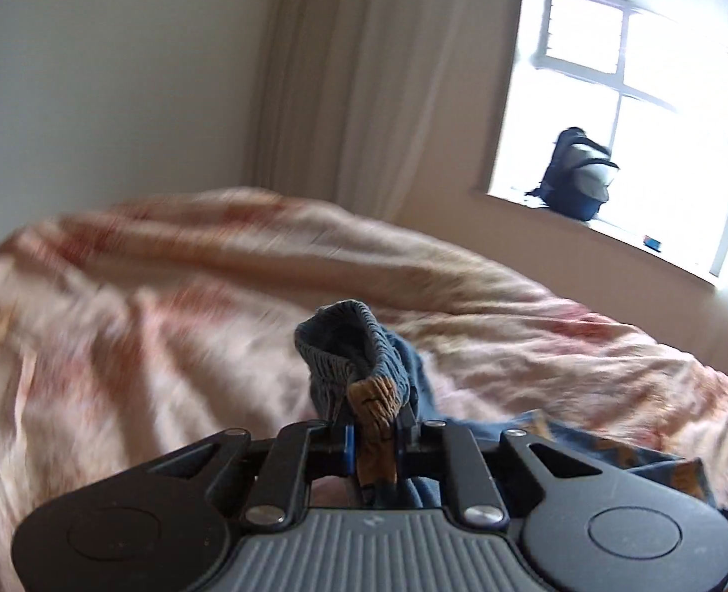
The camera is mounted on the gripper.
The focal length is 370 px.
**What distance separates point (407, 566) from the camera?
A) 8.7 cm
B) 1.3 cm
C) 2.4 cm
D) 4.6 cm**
D)

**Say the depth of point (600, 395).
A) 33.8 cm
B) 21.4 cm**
A)

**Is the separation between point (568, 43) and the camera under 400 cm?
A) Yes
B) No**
A)

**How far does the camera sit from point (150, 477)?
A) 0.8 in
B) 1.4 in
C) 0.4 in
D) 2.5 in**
D)

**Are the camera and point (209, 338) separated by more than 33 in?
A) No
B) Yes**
A)

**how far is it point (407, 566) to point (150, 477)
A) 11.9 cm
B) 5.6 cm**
B)

